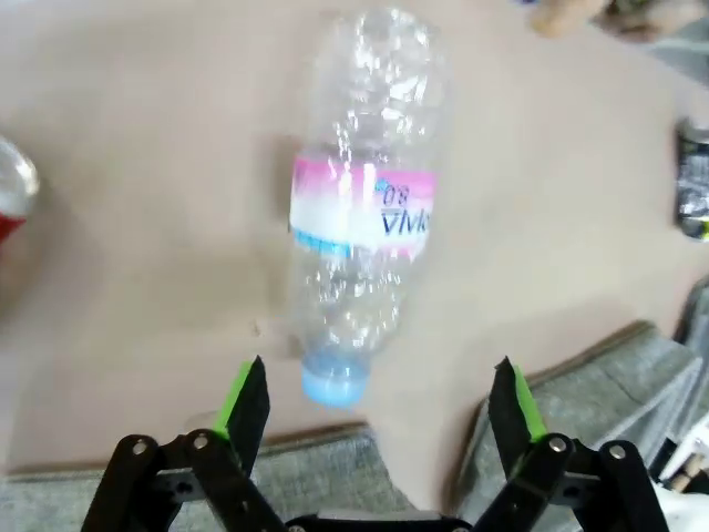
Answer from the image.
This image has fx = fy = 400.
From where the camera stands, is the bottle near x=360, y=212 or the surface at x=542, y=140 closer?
Between the bottle near x=360, y=212 and the surface at x=542, y=140, the one that comes first in depth is the bottle near x=360, y=212.
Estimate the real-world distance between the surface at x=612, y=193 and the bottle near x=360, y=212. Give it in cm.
The actual distance between the surface at x=612, y=193 and the bottle near x=360, y=212 is close to 23.4 cm.
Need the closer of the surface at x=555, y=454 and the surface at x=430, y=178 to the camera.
Depth-wise, of the surface at x=555, y=454 and the surface at x=430, y=178, the nearer is the surface at x=555, y=454.
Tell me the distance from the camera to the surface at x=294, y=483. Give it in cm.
Looking through the camera, the surface at x=294, y=483 is about 20.1 cm away.
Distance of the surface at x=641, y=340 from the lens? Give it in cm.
The surface at x=641, y=340 is at a depth of 33.8 cm.
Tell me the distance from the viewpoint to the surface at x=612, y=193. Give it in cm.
Measured from the camera, the surface at x=612, y=193 is 26.5 cm away.
